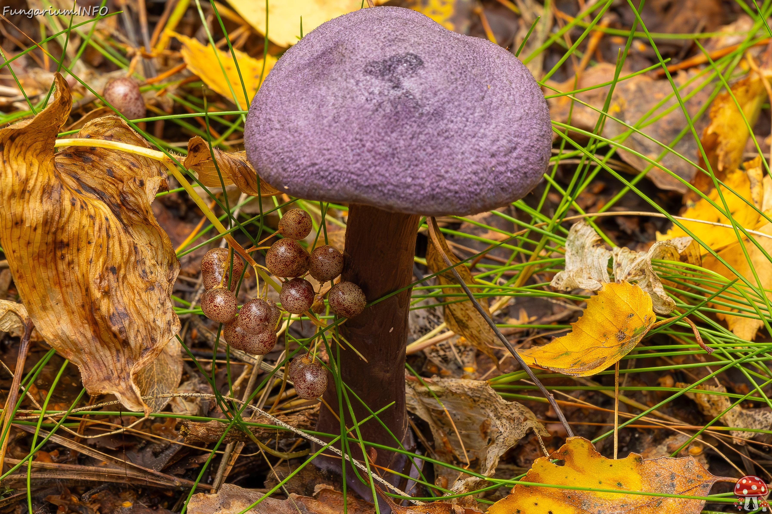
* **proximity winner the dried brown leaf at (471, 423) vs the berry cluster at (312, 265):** The berry cluster
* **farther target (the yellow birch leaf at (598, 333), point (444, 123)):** The yellow birch leaf at (598, 333)
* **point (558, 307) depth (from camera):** 8 in
